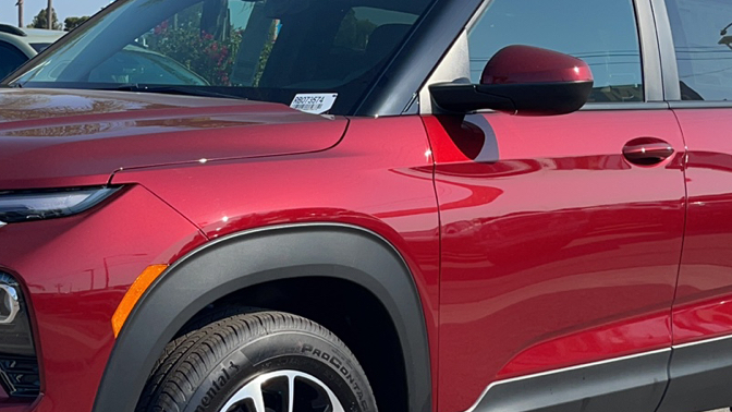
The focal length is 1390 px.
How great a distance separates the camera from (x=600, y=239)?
400 centimetres

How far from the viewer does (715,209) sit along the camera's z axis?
4.42 metres

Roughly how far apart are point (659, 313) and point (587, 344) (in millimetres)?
356

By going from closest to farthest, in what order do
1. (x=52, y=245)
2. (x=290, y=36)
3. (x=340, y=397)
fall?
1. (x=52, y=245)
2. (x=340, y=397)
3. (x=290, y=36)

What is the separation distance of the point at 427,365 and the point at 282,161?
68 centimetres

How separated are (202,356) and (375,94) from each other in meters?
0.91

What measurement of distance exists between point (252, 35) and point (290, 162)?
948mm

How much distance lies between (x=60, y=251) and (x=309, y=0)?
5.10 ft

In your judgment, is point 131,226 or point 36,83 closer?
point 131,226

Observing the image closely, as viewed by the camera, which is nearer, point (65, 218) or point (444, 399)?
point (65, 218)

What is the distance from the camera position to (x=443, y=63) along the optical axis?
12.4 ft

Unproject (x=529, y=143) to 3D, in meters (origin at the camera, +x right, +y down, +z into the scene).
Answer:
(0.44, -0.17, 3.83)

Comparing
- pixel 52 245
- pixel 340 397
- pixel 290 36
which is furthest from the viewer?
pixel 290 36

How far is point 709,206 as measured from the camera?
440 cm

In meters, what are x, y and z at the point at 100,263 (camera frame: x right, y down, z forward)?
(-0.56, 0.12, 2.89)

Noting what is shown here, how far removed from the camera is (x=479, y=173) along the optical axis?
3697 millimetres

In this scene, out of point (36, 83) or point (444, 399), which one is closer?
point (444, 399)

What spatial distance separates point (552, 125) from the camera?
3.92m

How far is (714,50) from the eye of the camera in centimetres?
476

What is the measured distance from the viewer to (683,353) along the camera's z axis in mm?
4388

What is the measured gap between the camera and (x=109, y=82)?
13.9 ft

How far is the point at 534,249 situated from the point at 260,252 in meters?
0.92

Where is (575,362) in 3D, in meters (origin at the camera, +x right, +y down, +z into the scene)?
(0.60, 0.45, 4.01)
